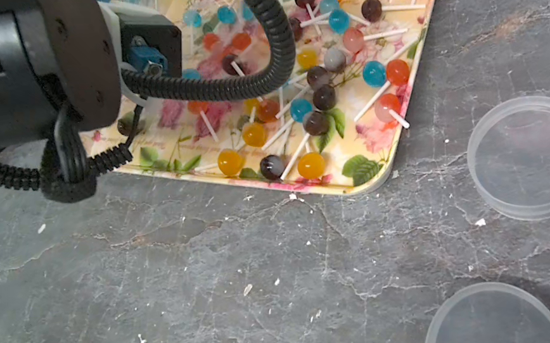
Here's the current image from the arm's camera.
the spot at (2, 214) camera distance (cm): 44
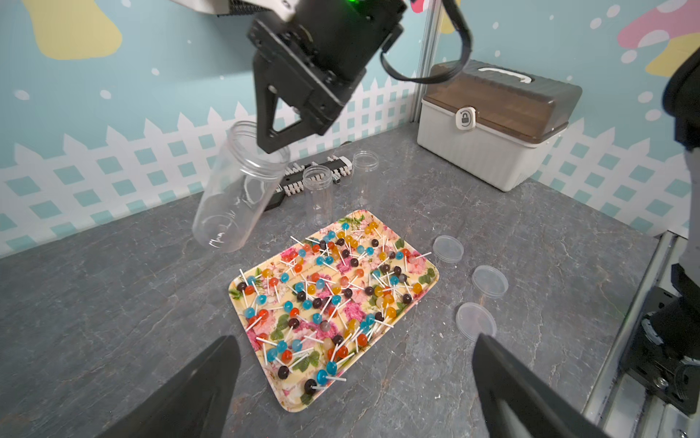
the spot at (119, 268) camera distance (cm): 42
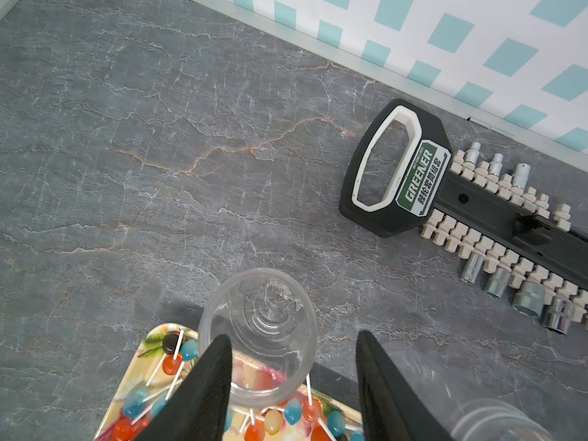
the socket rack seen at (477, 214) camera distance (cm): 23
